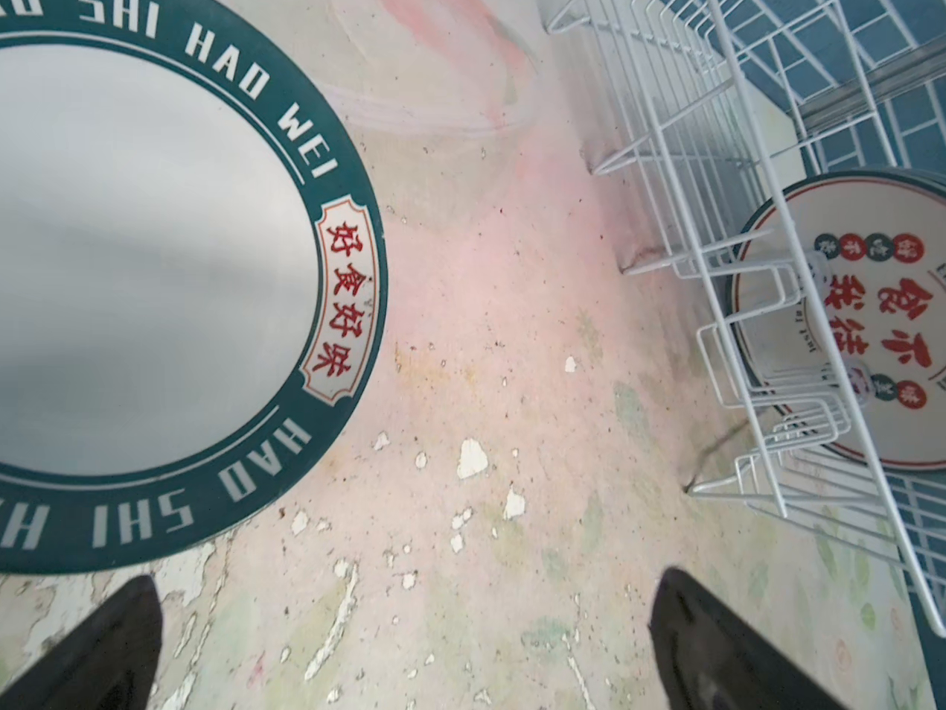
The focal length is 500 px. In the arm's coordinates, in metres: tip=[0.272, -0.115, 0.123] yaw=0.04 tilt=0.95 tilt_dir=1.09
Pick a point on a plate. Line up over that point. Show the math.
Plate: pixel (48, 261)
Where the gripper would land: (217, 542)
Gap right in the image ≈ -0.067 m
Gap up in the image ≈ 0.082 m
Image right, in the arm's axes = (cos(yaw), sin(yaw)) = (cos(0.04), sin(0.04)) = (0.999, 0.040)
Image up, in the arm's axes = (-sin(yaw), cos(yaw)) = (-0.040, 0.999)
Move = gap right × image right + gap up × image up = -0.067 × (0.999, 0.040) + 0.082 × (-0.040, 0.999) = (-0.070, 0.079) m
Goal = tip + move = (0.272, -0.115) + (-0.070, 0.079) = (0.202, -0.036) m
Length of the move = √((-0.070)² + 0.079²) = 0.106 m
Lined up before the move (within 0.02 m)? 0.106 ≥ 0.02, so no
